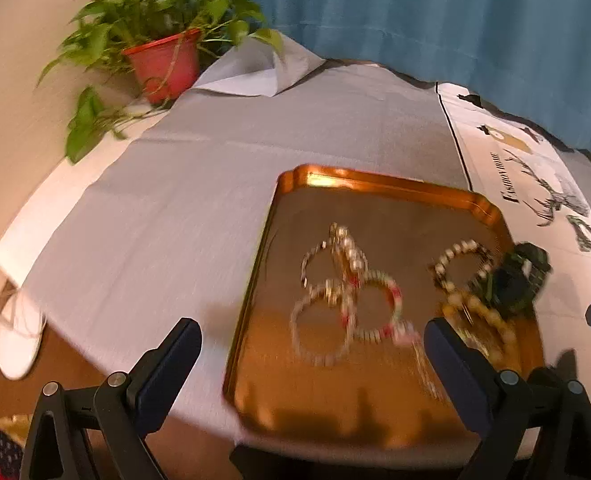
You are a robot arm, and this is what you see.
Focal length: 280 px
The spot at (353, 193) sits 28.6 cm from the camera.
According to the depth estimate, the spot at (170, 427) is 15.0 cm from the camera.
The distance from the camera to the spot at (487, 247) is 23.8 cm.
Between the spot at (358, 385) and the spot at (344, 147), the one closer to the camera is the spot at (358, 385).
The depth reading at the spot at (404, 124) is 38.9 cm.
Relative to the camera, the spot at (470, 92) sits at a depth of 50.3 cm.
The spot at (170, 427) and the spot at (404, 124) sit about 47.9 cm from each other.
